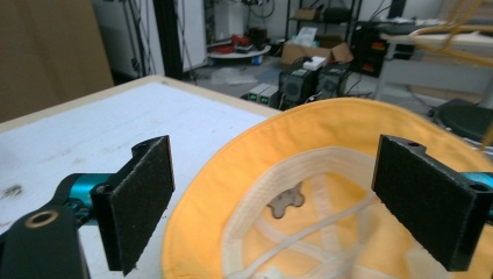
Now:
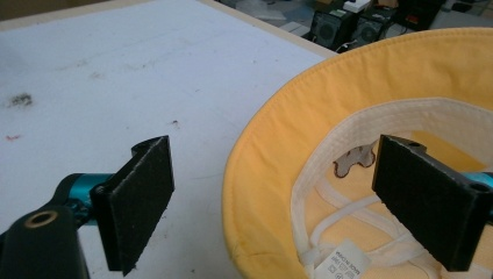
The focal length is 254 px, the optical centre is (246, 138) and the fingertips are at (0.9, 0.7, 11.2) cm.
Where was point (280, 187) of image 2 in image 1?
[211, 230]
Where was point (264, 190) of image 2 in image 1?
[198, 233]
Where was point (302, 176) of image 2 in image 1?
[233, 219]
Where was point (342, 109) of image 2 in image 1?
[261, 165]
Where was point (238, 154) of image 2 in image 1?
[179, 209]
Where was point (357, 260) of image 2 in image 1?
out of view
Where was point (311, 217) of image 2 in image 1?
[252, 254]
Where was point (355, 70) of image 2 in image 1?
[267, 135]
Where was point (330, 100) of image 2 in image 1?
[251, 159]
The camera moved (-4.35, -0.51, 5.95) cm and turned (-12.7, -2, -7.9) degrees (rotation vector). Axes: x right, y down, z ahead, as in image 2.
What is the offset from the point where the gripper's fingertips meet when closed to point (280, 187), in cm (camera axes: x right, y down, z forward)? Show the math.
In image 1: (211, 230)
Lens distortion: small
Corrected for the turn = (211, 230) rotated by (12.7, 2, 7.9) degrees = (214, 165)
Shift in x = 214 - 280 = -66 px
Pixels from centre = 214 - 246 = -32 px
Depth = (focal length × move right - pixels from centre × move ahead) / shift = (254 × (-4.35) - (-32) × 5.95) / (-66) = (-1104.9 - (-190.4)) / (-66) = -914.5 / (-66) = 13.9 cm
Right of the camera = (x - centre x) × depth / focal length = (280 - 246) × 13.9 / 254 = 1.9 cm
Down from the camera = (y - centre y) × depth / focal length = (187 - 138) × 13.9 / 254 = 2.7 cm
Offset = (right, down, depth) - fingertips = (1.9, 2.7, 13.9) - (0.9, 0.7, 11.2) = (1.0, 2.0, 2.7) cm
If I closed now, would that point be between the fingertips? no
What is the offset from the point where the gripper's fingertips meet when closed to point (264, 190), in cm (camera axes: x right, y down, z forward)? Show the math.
In image 1: (198, 233)
Lens distortion: small
Corrected for the turn = (198, 233) rotated by (12.7, 2, 7.9) degrees = (201, 166)
Shift in x = 201 - 264 = -63 px
Pixels from centre = 201 - 246 = -45 px
Depth = (focal length × move right - pixels from centre × move ahead) / shift = (254 × (-4.35) - (-45) × 5.95) / (-63) = (-1104.9 - (-267.75)) / (-63) = -837.15 / (-63) = 13.3 cm
Right of the camera = (x - centre x) × depth / focal length = (264 - 246) × 13.3 / 254 = 0.9 cm
Down from the camera = (y - centre y) × depth / focal length = (190 - 138) × 13.3 / 254 = 2.7 cm
Offset = (right, down, depth) - fingertips = (0.9, 2.7, 13.3) - (0.9, 0.7, 11.2) = (0.0, 2.0, 2.1) cm
If I closed now, would that point be between the fingertips? no
